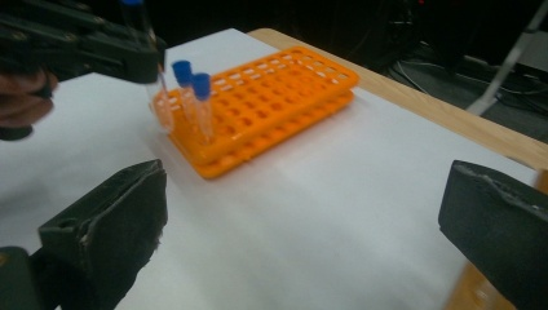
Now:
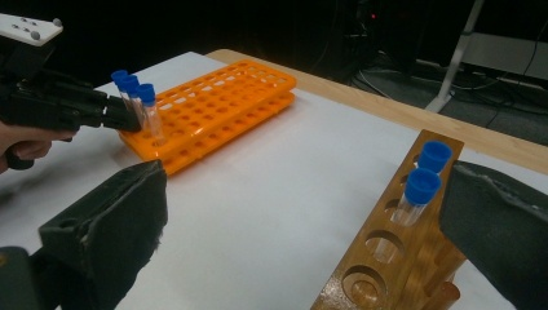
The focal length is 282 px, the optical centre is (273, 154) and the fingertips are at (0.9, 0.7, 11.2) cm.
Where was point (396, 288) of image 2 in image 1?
out of view
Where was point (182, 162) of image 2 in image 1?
[229, 163]
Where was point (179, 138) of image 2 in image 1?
[228, 137]
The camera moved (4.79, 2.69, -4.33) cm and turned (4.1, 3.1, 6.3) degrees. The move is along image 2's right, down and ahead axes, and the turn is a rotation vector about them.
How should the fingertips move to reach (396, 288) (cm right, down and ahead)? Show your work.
Match in image 1: out of view, so can't triangulate
Estimated depth ~ 14.8 cm
Right of the camera = (x - centre x) * depth / focal length = (396 - 273) * 14.8 / 282 = 6.5 cm
Down from the camera = (y - centre y) * depth / focal length = (288 - 154) * 14.8 / 282 = 7.0 cm
From the fingertips = (right, down, depth) - fingertips = (6.5, 7.0, 14.8) - (0.9, 0.7, 11.2) = (5.6, 6.3, 3.6) cm
Is that point where the fingertips would close? no
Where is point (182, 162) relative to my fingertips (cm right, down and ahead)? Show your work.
Match in image 1: (229, 163)
Lens distortion: small
With the camera's turn undone = (229, 163) rotated by (-4.1, -3.1, -6.3) degrees = (215, 189)
Disparity in x = 215 - 182 = 33 px
Pixels from centre = 215 - 273 = -58 px
Depth = (focal length * move right - pixels from centre * move ahead) / disparity = (282 * 4.79 - (-58) * (-4.33)) / 33 = (1350.78 - 251.14) / 33 = 1099.64 / 33 = 33.3 cm
Right of the camera = (x - centre x) * depth / focal length = (182 - 273) * 33.3 / 282 = -10.7 cm
Down from the camera = (y - centre y) * depth / focal length = (162 - 154) * 33.3 / 282 = 0.9 cm
From the fingertips = (right, down, depth) - fingertips = (-10.7, 0.9, 33.3) - (0.9, 0.7, 11.2) = (-11.6, 0.2, 22.1) cm
Is that point where the fingertips would close? no
